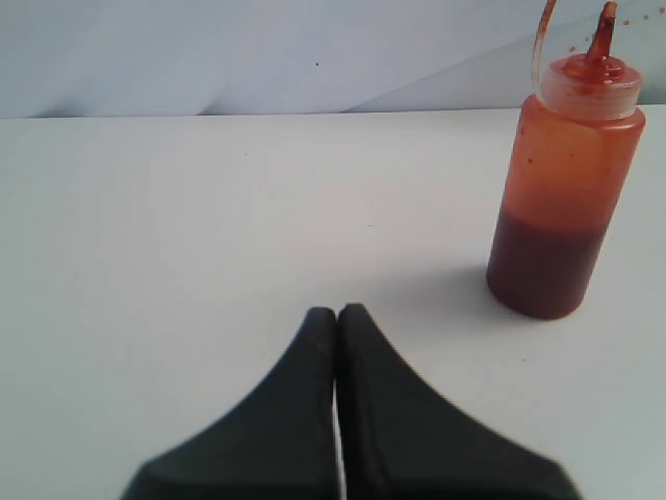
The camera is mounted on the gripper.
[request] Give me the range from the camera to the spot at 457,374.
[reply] 33.3 cm
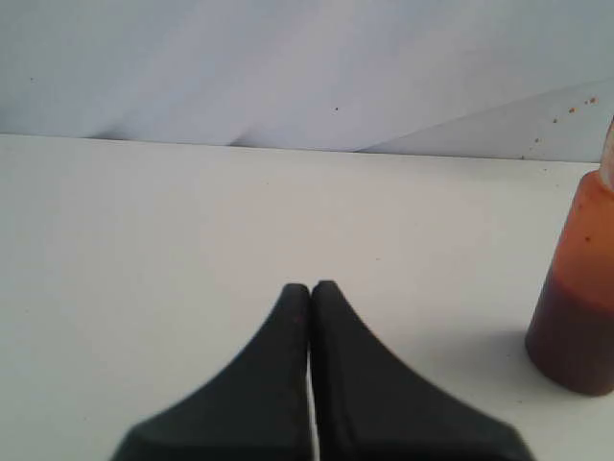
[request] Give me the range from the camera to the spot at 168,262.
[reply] 46.2 cm
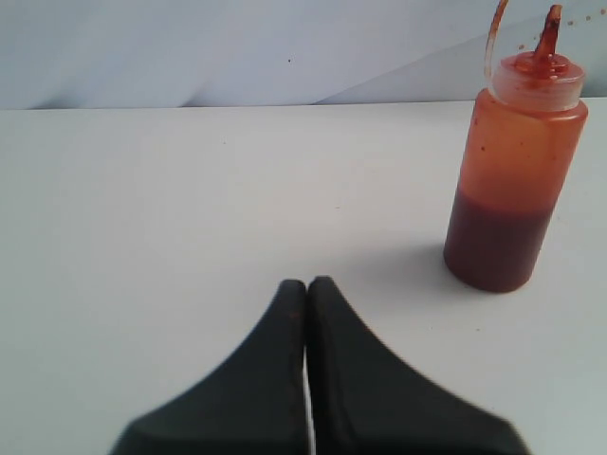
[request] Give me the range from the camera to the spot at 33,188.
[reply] 50.5 cm
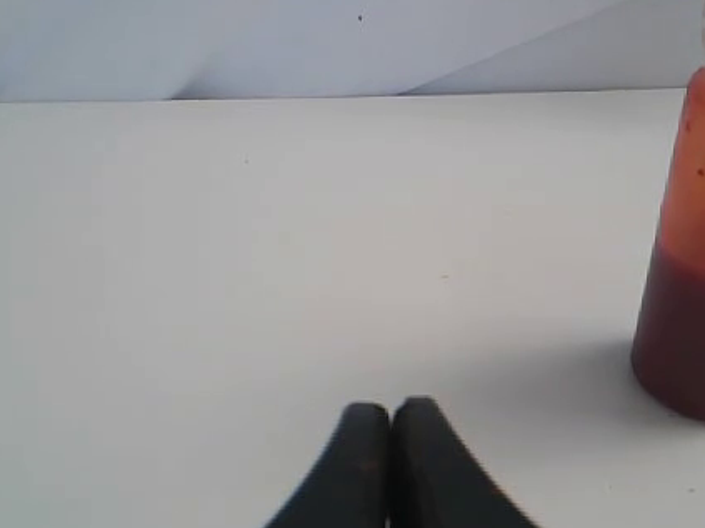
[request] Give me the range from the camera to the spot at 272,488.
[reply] 34.4 cm
